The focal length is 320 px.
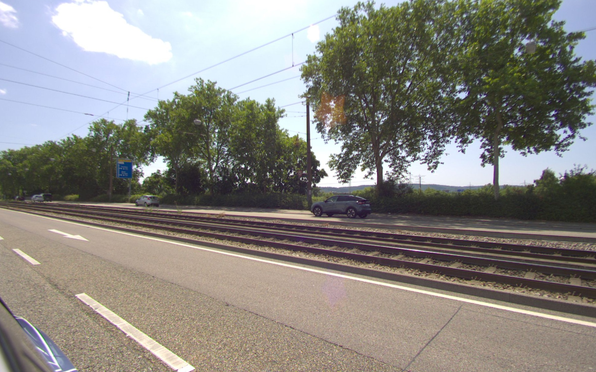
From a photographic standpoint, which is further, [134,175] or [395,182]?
[134,175]

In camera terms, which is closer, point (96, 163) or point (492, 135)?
point (492, 135)

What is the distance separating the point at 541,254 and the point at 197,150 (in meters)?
43.1

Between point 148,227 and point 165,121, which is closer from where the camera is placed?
point 148,227

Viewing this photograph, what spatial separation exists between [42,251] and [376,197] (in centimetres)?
2378

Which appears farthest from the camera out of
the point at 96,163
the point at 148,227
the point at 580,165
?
the point at 96,163

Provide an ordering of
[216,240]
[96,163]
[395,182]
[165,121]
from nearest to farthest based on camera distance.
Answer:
[216,240] → [395,182] → [165,121] → [96,163]

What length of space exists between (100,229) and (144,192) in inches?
2292

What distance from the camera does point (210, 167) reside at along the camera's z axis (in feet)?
144

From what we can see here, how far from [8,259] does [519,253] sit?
12.0 metres

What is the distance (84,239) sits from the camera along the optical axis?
10.7m

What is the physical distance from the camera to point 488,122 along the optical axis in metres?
23.0

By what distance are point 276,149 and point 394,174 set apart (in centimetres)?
1452

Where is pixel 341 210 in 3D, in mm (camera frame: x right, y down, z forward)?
(2870, 1621, 21112)

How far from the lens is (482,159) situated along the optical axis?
26.4 meters

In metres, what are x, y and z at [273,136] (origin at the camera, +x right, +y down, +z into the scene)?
(-2.68, -5.42, 35.29)

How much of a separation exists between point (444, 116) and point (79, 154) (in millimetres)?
63471

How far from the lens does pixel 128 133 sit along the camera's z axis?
66060 millimetres

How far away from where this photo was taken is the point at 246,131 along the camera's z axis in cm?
3619

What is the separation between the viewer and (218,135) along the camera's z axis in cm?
4811

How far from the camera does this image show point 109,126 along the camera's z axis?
64.7 metres

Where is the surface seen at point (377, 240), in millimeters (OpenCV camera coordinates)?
(2581, 1715, 10314)

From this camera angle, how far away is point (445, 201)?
77.3 ft
